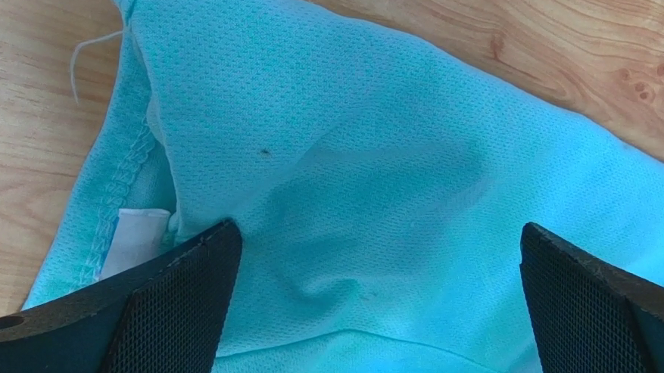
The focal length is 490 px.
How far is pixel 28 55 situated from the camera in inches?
4.63

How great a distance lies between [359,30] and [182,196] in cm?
6.4

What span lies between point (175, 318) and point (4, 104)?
0.066 metres

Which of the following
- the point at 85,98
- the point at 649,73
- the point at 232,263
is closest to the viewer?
the point at 85,98

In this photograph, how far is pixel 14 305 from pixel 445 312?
14.4cm

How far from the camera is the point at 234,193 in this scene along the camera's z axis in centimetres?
13.9

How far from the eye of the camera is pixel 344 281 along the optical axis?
0.557ft

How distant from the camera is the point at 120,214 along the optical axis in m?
0.137

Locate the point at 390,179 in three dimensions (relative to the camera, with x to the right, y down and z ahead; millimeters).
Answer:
(19, -2, 155)

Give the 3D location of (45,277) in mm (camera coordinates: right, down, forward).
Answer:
(-78, 25, 143)

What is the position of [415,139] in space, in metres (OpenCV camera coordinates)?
(0.026, -0.014, 0.148)

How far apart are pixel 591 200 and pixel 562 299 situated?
0.099 metres

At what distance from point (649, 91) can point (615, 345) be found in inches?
5.37

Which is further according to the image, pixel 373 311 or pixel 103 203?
pixel 373 311

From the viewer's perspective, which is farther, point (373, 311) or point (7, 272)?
point (373, 311)

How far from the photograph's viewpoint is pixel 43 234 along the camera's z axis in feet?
0.462

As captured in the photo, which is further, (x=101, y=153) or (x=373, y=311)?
(x=373, y=311)

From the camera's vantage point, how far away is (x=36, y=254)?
143 millimetres

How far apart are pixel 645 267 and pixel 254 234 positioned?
18.7cm

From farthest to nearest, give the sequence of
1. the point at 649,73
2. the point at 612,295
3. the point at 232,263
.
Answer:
the point at 649,73, the point at 232,263, the point at 612,295

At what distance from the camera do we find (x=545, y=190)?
0.179 m

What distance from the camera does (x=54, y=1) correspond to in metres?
0.113

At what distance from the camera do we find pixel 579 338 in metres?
0.100
